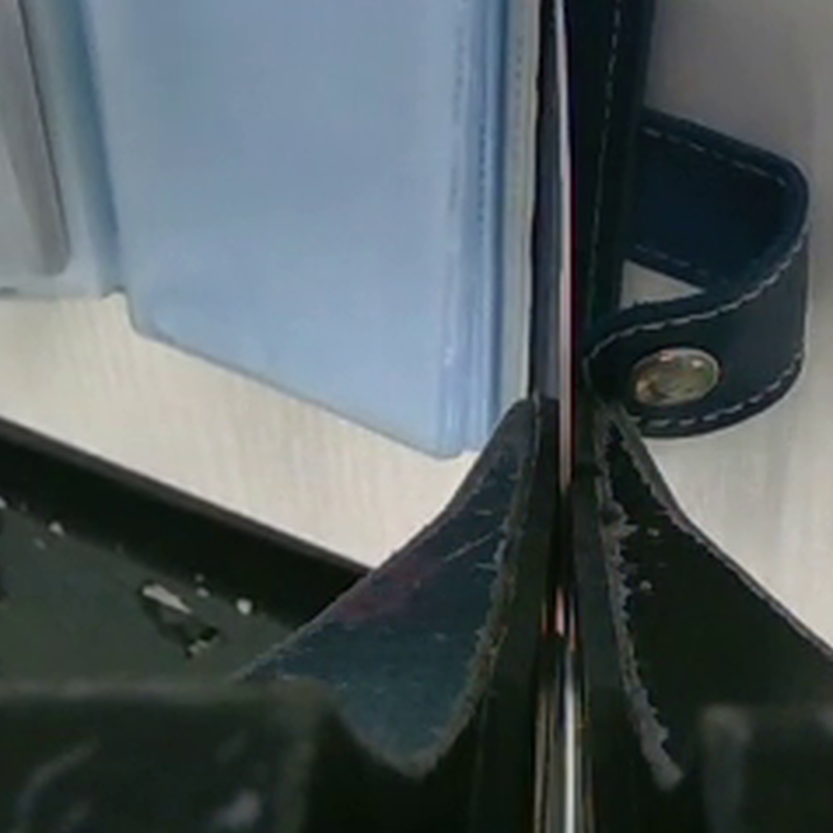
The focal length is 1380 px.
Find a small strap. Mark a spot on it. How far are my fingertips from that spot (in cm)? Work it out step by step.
Where the fingertips would meet: pixel (570, 429), depth ≈ 14.9 cm
Small strap: pixel (719, 222), depth ≈ 15.4 cm
Forward = object depth − fingertip depth = 15.4 − 14.9 = 0.5 cm
Right of the fingertips ≈ 1.7 cm
Down from the fingertips ≈ -2.2 cm
Total distance = √(forward² + right² + down²) = √(0.5² + 1.7² + (-2.2)²) = 2.8 cm
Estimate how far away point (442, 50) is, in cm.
15.4
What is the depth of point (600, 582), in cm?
9.2
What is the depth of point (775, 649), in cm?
8.2
